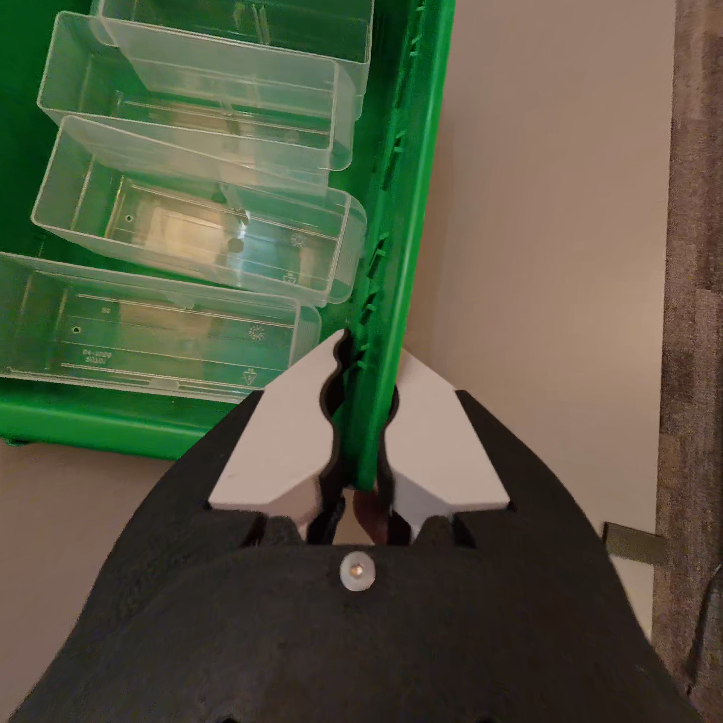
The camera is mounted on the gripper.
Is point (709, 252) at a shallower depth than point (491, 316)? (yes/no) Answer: no
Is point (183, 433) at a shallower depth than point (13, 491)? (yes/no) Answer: yes
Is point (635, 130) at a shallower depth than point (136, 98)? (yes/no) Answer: no
